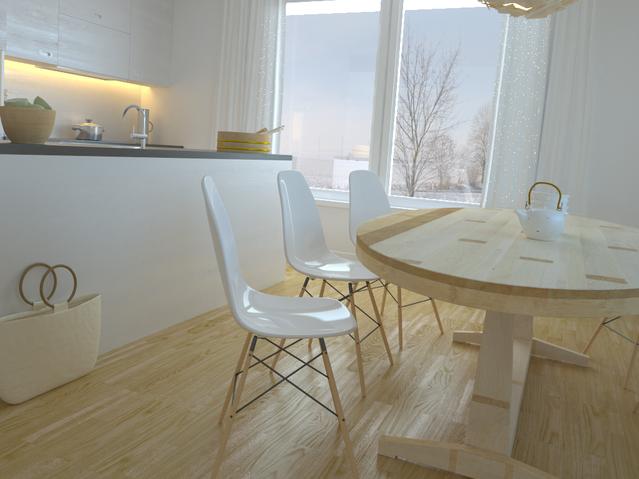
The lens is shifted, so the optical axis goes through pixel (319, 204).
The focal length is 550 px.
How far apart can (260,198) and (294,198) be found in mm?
1161

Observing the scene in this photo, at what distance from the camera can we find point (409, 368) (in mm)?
2620

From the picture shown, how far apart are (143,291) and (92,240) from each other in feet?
1.48

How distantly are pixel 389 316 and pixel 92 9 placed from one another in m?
3.63

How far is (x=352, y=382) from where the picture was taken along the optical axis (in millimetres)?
2413

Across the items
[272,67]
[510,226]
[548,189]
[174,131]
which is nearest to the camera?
[510,226]

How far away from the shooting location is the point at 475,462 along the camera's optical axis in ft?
5.63

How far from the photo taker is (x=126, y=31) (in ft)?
16.9

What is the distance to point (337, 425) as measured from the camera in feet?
6.66

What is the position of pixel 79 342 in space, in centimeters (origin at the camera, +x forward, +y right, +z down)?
(223, -97, 56)

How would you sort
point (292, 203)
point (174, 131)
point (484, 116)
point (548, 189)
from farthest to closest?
point (174, 131)
point (484, 116)
point (548, 189)
point (292, 203)

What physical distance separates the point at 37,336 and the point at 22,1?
3166 mm

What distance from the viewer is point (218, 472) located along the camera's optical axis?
5.54 feet

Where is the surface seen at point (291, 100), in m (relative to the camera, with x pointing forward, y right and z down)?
(5.32, -0.27, -1.01)

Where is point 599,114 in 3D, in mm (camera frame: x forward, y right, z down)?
(4160, 2113, -680)

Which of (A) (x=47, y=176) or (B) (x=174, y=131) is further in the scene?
(B) (x=174, y=131)

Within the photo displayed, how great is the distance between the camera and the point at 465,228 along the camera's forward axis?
2209 millimetres

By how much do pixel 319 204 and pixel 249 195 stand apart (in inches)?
62.3

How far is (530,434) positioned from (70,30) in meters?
4.45

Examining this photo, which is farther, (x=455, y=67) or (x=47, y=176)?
(x=455, y=67)

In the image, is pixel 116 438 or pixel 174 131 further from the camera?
pixel 174 131

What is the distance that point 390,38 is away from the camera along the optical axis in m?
4.84

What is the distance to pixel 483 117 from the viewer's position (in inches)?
181
